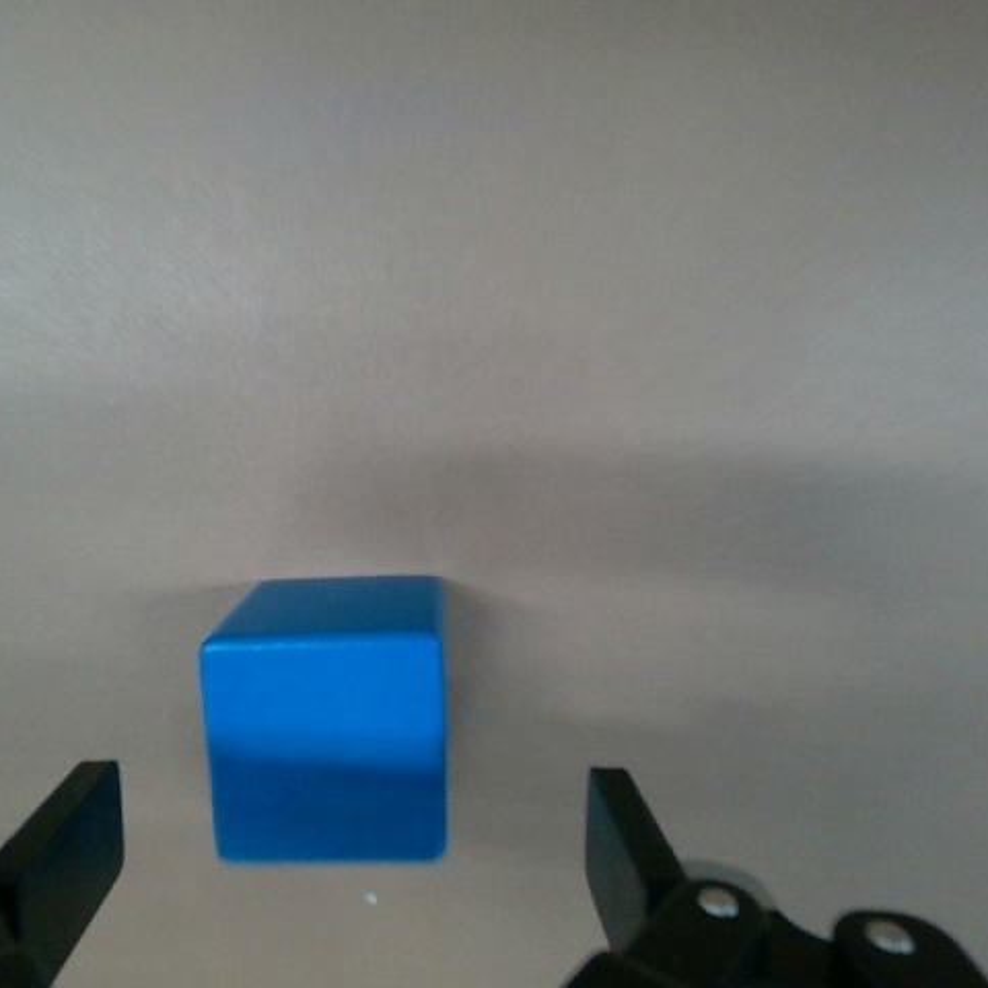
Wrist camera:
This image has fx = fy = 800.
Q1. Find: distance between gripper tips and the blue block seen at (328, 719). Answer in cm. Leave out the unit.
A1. 1.7

